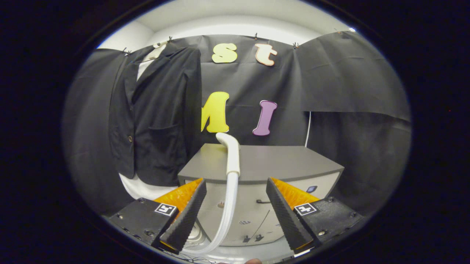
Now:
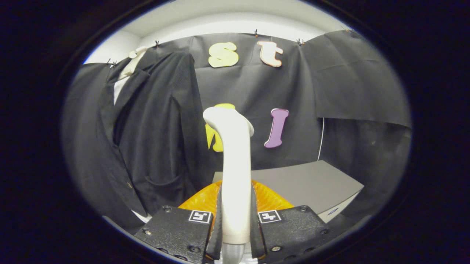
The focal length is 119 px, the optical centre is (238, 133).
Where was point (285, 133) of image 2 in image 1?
[273, 124]
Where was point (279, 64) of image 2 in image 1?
[272, 63]
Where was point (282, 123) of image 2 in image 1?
[271, 114]
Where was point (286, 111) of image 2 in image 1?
[275, 104]
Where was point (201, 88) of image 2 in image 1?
[203, 78]
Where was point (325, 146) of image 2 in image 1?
[311, 139]
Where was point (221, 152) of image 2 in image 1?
[213, 133]
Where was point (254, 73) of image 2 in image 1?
[249, 70]
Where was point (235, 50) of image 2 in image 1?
[235, 50]
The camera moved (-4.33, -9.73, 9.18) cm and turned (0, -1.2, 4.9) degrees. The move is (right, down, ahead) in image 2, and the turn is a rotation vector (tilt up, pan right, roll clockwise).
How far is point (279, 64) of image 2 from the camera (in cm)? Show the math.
Same point in image 1: (272, 63)
Lens distortion: too large to triangulate
Estimated depth ≈ 52.9 cm
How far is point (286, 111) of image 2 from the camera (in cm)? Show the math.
Same point in image 1: (275, 104)
Lens distortion: too large to triangulate
Estimated depth ≈ 62.4 cm
